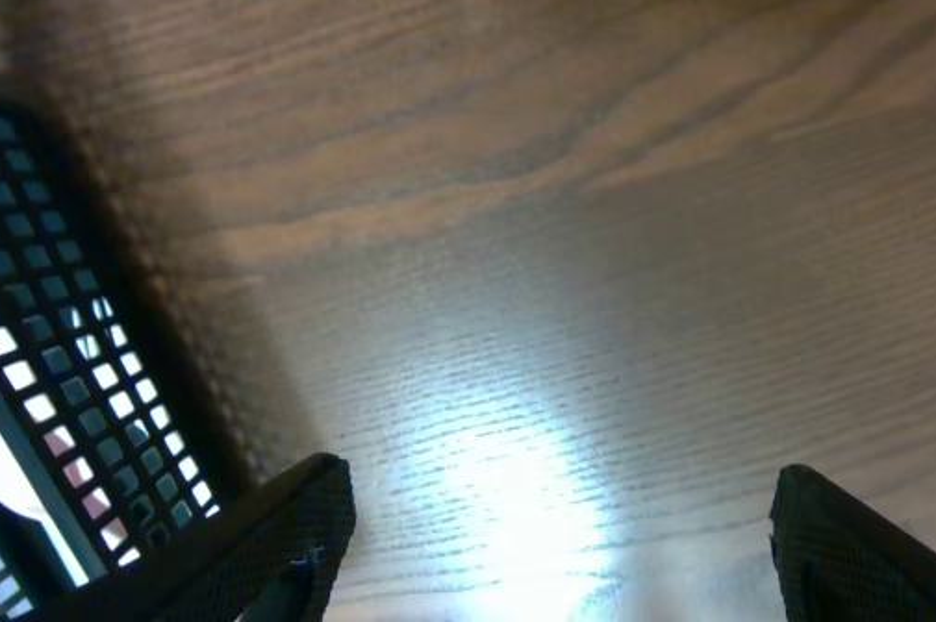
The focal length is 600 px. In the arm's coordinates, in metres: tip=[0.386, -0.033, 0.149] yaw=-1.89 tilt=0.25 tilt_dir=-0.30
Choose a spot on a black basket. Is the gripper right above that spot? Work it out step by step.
Black basket: pixel (88, 387)
Spot straight below the gripper: (562, 300)
Offset right in the picture ≈ -0.172 m
Offset up in the picture ≈ -0.024 m
Picture right, in the arm's axes = (cos(yaw), sin(yaw)) = (cos(-1.89), sin(-1.89)) = (-0.314, -0.949)
Picture up, in the arm's axes = (-sin(yaw), cos(yaw)) = (0.949, -0.314)
Move = offset right · picture right + offset up · picture up = -0.172 · (-0.314, -0.949) + (-0.024) · (0.949, -0.314) = (0.031, 0.171) m
Target = tip + move = (0.386, -0.033) + (0.031, 0.171) = (0.417, 0.138) m
Distance to move = √(0.031² + 0.171²) = 0.174 m
Lined up (within 0.02 m)? 0.174 ≥ 0.02, so no
